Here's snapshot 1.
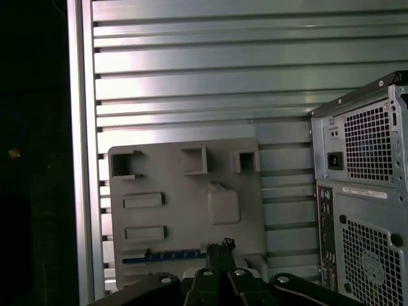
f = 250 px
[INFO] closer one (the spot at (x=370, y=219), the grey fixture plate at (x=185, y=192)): spot at (x=370, y=219)
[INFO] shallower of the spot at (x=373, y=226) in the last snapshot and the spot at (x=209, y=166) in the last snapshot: spot at (x=373, y=226) in the last snapshot
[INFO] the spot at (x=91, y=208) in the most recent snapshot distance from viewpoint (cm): 36.7
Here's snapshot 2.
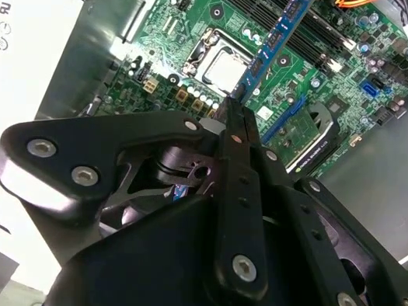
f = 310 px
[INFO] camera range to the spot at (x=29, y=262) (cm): 7.8
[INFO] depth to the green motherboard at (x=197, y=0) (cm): 25.8
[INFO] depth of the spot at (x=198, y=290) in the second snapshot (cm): 6.4
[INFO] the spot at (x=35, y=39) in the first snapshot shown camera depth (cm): 121.2
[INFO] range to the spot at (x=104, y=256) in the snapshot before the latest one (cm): 36.5
